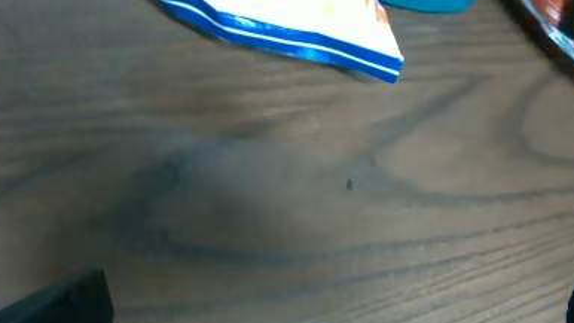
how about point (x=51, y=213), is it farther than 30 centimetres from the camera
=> no
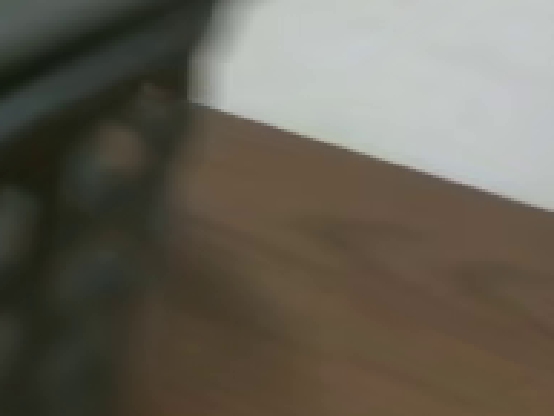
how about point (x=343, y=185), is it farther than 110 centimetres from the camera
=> no
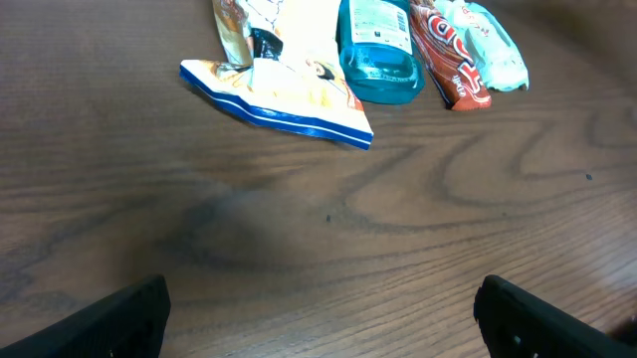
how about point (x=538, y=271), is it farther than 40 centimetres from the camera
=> no
